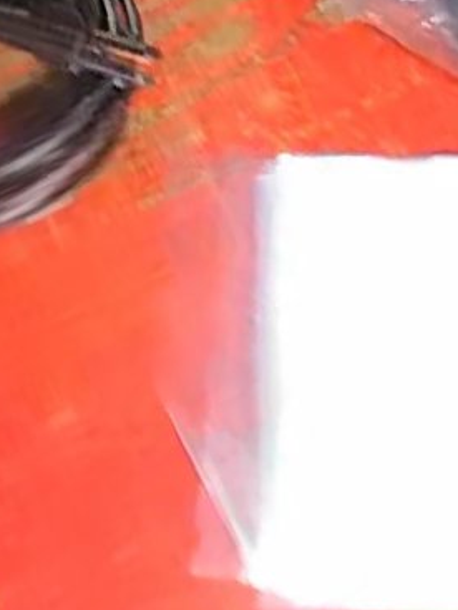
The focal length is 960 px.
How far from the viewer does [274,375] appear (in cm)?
64.2

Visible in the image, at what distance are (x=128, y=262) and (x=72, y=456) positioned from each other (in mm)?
126

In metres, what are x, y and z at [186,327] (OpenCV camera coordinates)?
(-0.028, 0.013, 0.637)

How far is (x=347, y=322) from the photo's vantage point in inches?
25.65

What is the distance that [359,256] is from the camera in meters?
0.656

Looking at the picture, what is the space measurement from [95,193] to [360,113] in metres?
0.192

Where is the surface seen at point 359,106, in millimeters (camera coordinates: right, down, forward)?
(91, -139, 662)

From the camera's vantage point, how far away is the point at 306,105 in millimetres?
660

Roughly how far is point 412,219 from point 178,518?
0.814 ft

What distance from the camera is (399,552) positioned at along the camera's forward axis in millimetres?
621

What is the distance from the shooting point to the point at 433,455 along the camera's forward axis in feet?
2.073

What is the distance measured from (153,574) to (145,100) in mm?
304

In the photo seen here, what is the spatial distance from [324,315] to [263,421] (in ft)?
0.264

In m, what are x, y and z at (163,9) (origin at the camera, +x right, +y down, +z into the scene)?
(-0.047, -0.209, 0.660)

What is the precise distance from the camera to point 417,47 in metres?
0.661

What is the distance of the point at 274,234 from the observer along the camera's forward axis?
65.3 cm

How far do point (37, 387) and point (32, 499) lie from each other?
0.221 feet

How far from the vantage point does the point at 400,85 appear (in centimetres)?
66.7
